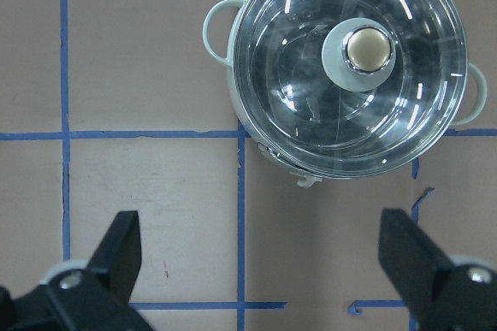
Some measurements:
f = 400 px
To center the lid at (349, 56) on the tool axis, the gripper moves 8.7 centimetres right and 5.7 centimetres up.
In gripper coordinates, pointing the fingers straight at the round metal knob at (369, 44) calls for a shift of 10.4 centimetres right and 6.7 centimetres up.
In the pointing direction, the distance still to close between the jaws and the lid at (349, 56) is 20.6 centimetres.
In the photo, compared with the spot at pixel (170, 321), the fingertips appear higher.
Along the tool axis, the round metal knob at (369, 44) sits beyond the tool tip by 20.7 centimetres.
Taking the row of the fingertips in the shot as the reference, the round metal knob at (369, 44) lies above it.
